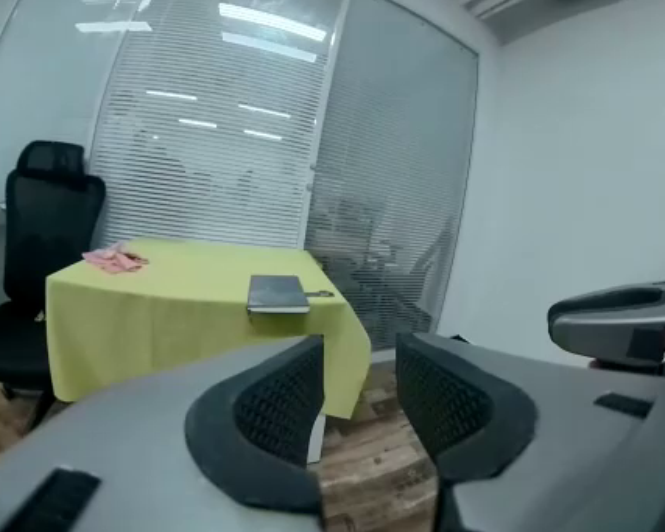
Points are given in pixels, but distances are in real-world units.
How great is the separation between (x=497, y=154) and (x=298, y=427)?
1968mm

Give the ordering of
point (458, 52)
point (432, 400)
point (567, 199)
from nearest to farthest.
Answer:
point (432, 400) → point (567, 199) → point (458, 52)

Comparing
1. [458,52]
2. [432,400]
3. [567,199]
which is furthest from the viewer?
[458,52]

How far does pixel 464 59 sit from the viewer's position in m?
1.114

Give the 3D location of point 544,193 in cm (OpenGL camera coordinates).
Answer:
(133.6, 40.6, -108.8)

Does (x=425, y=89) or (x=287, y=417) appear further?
(x=425, y=89)

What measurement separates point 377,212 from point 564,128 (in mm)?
1368

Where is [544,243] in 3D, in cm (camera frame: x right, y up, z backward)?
(129.9, 8.5, -111.7)

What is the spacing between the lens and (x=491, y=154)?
1381 millimetres

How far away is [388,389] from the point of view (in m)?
1.306

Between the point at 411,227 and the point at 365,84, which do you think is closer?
the point at 365,84

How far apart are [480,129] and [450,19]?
88.8cm

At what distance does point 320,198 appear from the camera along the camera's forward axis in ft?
3.760

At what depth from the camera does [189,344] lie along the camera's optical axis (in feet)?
1.746

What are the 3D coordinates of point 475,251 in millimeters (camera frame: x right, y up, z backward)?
(1057, 79, -1554)

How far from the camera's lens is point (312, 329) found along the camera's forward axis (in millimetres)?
617

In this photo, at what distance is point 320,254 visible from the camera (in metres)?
1.235

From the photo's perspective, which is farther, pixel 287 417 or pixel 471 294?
pixel 471 294

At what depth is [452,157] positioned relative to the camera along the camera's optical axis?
131.2cm

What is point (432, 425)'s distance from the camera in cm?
7.3

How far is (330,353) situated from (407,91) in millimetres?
1408

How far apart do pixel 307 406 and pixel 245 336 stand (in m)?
0.523

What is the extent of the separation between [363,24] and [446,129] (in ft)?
2.765
